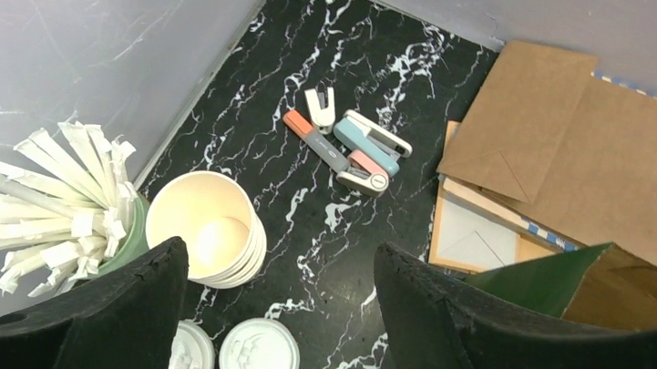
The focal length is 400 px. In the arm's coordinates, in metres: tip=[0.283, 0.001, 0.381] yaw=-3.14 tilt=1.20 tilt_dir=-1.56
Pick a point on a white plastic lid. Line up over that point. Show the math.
White plastic lid: pixel (259, 352)
Where the gripper would land: (289, 308)
Offset right in the picture ~ -0.035 m
Offset up in the picture ~ -0.051 m
Picture right, in the arm's axes = (cos(yaw), sin(yaw)) = (cos(-3.14), sin(-3.14)) = (-1.000, -0.002)
Picture up, in the arm's axes = (-sin(yaw), cos(yaw)) = (0.002, -1.000)
Move = offset right * picture right + offset up * picture up = -0.035 * (-1.000, -0.002) + (-0.051) * (0.002, -1.000) = (0.035, 0.051) m
New position = tip + move = (0.283, 0.001) + (0.035, 0.051) = (0.318, 0.052) m
Distance to move = sqrt(0.035**2 + 0.051**2) = 0.062 m
Already lined up (within 0.02 m)? 0.062 >= 0.02, so no
